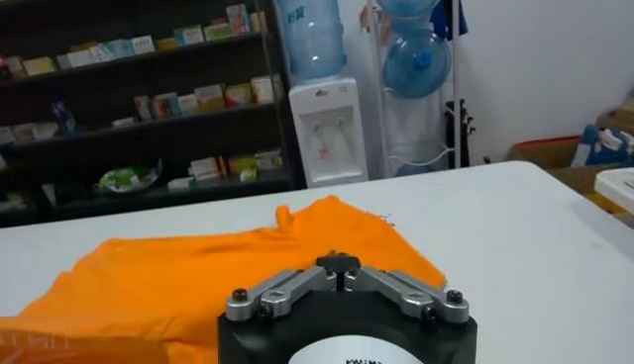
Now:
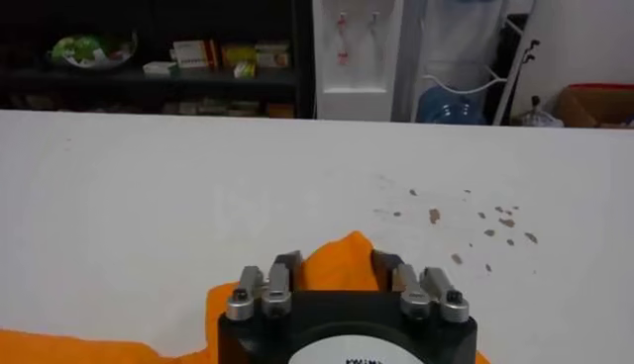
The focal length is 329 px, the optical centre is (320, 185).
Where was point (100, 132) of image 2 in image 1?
[163, 217]
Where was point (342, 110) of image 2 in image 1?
hidden
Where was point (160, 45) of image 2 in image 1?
[180, 166]
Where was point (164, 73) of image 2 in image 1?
[184, 186]
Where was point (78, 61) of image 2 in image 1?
[117, 188]
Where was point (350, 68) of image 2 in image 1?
[329, 160]
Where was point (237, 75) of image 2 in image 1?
[242, 179]
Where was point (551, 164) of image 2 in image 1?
[417, 191]
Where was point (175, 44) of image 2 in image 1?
[192, 162]
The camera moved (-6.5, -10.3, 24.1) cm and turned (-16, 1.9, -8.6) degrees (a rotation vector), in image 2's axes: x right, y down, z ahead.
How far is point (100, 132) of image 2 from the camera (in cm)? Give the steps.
In image 1: (163, 217)
Lens distortion: small
Without the rotation = (163, 217) rotated by (16, -1.9, 8.6) degrees = (150, 99)
Parallax in x = 150 - 100 = 50 px
Pixels from centre = 150 - 320 = -170 px
Depth = (focal length · move right - pixels from centre · move ahead) / parallax = (329 · (-6.5) - (-170) · 24.1) / 50 = (-2138.5 - (-4097)) / 50 = 1958.5 / 50 = 39.2 cm
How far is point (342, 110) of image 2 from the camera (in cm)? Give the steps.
In image 1: hidden, so can't triangulate
Estimated depth ≈ 129.2 cm
